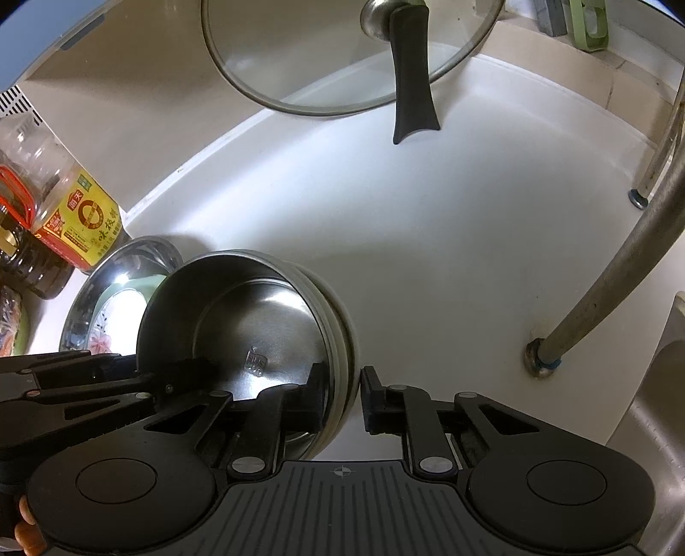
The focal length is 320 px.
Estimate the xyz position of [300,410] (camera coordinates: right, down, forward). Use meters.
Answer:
(-0.012, 0.034, 0.092)

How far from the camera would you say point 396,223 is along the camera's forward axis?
10.94 inches

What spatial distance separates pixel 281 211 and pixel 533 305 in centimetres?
25.0

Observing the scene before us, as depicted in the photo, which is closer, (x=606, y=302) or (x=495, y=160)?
(x=606, y=302)

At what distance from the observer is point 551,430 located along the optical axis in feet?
0.201

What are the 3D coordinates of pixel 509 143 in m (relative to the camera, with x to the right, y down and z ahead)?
(0.191, -0.172, 0.296)

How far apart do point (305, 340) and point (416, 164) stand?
0.236 metres

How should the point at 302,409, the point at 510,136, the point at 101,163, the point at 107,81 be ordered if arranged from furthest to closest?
1. the point at 510,136
2. the point at 101,163
3. the point at 107,81
4. the point at 302,409

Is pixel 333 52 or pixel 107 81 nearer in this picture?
pixel 107 81

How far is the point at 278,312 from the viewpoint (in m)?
0.164

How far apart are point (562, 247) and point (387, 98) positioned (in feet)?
0.952

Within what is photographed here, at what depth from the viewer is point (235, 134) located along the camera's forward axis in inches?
12.43

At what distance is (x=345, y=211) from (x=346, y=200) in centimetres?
1.4

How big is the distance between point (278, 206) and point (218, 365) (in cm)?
20.2

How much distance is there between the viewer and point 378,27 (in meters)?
0.208

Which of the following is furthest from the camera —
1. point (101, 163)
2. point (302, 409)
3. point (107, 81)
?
point (101, 163)

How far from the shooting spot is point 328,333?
12.2 cm

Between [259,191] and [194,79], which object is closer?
[194,79]

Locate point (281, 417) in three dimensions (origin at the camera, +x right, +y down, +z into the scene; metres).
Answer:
(-0.016, 0.033, 0.082)

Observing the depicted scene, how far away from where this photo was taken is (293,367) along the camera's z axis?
6.31 inches

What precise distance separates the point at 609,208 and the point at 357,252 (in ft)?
0.886

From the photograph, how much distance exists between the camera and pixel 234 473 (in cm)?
5.4

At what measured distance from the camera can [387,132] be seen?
341 mm
